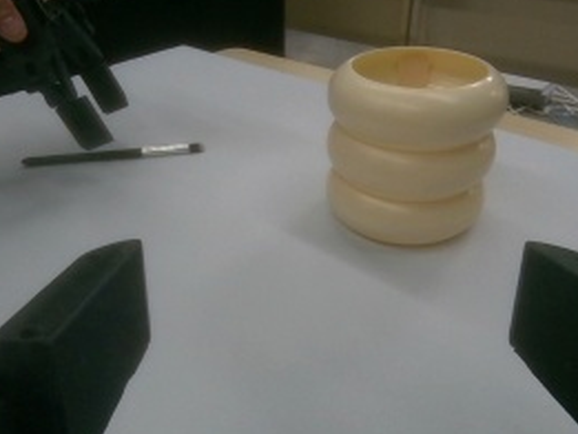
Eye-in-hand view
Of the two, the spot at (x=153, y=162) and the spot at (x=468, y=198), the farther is the spot at (x=153, y=162).
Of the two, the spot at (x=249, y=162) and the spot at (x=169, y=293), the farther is the spot at (x=249, y=162).
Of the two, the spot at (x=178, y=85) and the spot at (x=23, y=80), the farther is the spot at (x=178, y=85).
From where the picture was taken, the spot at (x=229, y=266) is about 29 centimetres away.
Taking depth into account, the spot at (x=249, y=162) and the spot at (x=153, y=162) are 8 centimetres apart.
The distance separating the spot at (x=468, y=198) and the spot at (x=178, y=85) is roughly 38 centimetres.
